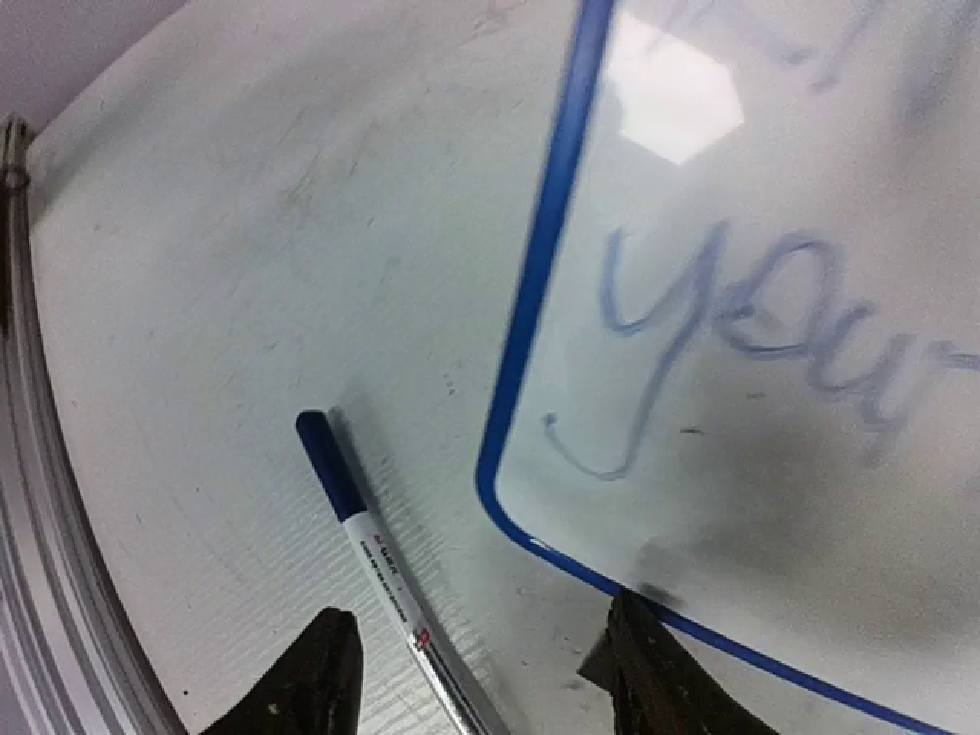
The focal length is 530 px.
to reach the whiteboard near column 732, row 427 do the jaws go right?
yes
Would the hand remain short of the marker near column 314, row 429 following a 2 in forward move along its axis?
yes
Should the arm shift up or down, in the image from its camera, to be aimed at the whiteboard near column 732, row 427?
up
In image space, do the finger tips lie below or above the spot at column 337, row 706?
above
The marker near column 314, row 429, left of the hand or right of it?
left
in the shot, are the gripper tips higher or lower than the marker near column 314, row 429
lower
